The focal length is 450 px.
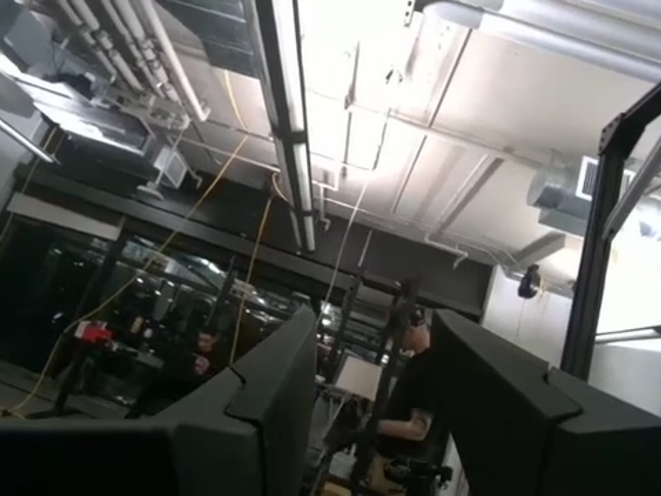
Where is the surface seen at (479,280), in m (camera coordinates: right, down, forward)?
(1.766, 0.384, 5.234)

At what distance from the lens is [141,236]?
5470 millimetres

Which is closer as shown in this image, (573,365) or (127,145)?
(573,365)

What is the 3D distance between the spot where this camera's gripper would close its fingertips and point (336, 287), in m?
5.183

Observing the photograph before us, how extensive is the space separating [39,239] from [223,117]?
3001 millimetres

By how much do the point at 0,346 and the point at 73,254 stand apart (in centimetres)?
125.5

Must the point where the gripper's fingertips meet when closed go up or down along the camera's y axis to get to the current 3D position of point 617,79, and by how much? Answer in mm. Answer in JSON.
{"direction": "up", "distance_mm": 882}

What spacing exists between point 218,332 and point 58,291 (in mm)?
1964

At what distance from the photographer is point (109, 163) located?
5.606 m

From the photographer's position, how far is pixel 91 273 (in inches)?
208.00

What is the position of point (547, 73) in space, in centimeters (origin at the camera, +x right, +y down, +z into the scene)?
(117.9, -94.7, 239.4)

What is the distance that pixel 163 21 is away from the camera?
123.67 inches

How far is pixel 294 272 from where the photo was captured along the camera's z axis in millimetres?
5330

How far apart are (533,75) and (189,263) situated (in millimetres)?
4196

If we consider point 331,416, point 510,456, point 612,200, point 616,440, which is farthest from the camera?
point 612,200

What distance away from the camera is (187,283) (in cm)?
525.0

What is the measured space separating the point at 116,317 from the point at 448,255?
3.938 meters

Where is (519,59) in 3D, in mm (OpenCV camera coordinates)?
(1019, -1012, 2376)

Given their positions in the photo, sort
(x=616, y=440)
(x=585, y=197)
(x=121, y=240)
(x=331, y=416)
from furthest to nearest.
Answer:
(x=121, y=240) > (x=585, y=197) > (x=331, y=416) > (x=616, y=440)

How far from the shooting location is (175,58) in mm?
3400

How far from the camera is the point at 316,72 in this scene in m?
3.161

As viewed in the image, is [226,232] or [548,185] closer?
[548,185]

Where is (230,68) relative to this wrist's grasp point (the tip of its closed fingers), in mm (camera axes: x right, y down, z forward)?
(-568, -1020, 2384)

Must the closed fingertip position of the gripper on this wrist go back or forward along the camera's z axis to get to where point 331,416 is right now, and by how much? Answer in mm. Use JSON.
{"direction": "forward", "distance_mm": 573}

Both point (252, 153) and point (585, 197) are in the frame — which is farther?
point (252, 153)

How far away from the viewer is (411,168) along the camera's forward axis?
393.7 centimetres

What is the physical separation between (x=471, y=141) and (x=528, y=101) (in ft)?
2.004
